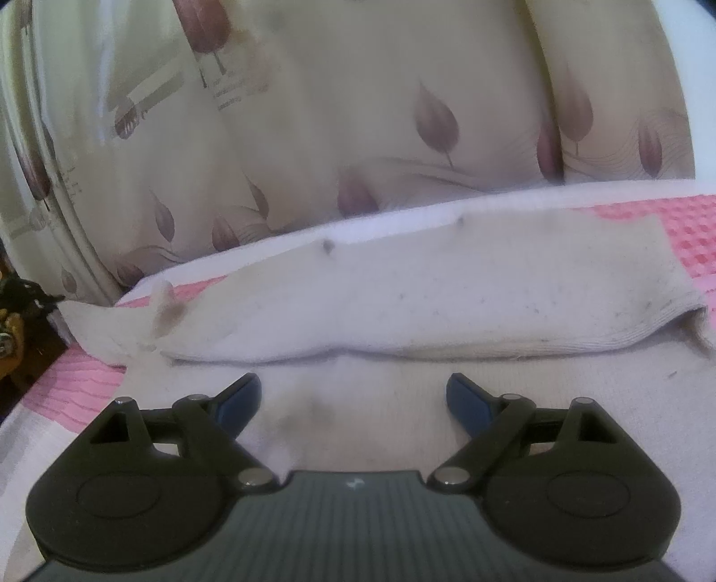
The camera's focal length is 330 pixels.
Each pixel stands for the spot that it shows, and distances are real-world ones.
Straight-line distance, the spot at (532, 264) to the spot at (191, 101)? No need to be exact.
51 centimeters
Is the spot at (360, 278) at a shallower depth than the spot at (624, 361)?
no
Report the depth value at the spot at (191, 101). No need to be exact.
40 centimeters
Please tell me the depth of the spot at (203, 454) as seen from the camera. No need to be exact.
6 centimeters
